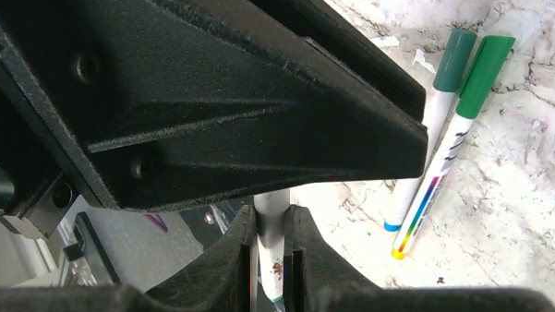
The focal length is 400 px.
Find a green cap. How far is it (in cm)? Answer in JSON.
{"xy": [494, 49], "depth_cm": 18.3}
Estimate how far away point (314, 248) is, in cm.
9.9
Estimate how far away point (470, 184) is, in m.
0.22
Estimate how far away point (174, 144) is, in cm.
10.2
